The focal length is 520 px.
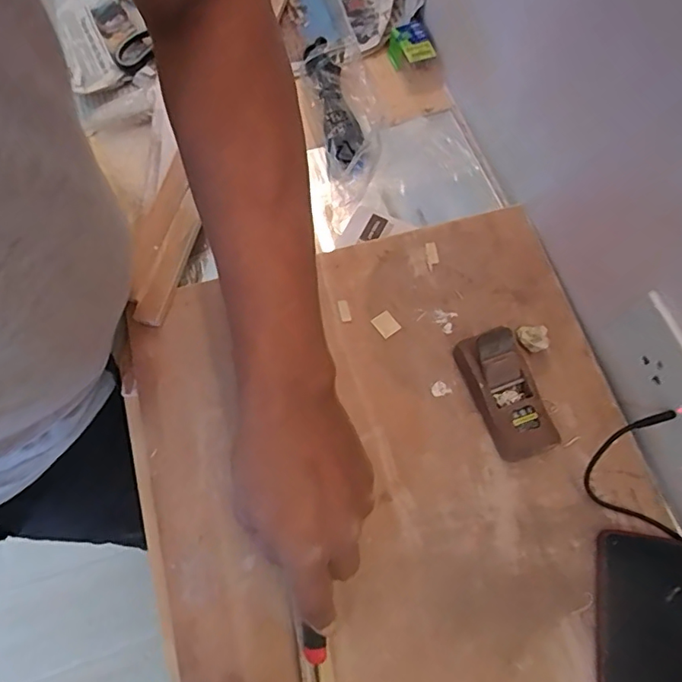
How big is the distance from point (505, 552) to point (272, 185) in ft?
1.05

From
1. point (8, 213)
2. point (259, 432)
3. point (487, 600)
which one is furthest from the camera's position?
point (487, 600)

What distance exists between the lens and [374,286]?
48.7 centimetres

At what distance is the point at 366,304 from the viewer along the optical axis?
18.94 inches

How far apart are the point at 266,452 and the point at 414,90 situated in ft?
1.57

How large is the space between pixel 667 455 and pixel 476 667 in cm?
21.6

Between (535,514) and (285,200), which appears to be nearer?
(285,200)

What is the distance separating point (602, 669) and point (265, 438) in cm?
30.2

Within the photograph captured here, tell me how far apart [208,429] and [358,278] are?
7.52 inches

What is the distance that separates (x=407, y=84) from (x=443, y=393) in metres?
0.37

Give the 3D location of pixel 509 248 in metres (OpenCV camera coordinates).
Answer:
(0.159, -0.087, 0.491)

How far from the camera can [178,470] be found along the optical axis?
42.8 cm

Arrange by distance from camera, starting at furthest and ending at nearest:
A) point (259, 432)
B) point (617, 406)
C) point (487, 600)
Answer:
point (617, 406), point (487, 600), point (259, 432)

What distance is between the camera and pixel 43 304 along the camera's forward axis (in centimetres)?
27.9

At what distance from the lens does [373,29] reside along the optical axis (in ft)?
2.04

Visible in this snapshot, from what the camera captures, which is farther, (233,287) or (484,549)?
(484,549)

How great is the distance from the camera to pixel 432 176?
54.8 cm

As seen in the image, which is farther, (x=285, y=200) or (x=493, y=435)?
(x=493, y=435)

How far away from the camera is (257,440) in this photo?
0.29 metres

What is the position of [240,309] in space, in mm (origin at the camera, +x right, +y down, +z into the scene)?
(-59, -18, 303)

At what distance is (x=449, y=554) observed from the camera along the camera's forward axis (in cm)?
40.5

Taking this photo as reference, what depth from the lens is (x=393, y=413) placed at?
442 mm

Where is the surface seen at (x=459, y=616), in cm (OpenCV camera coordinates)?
(8.8, 20.6, 38.8)
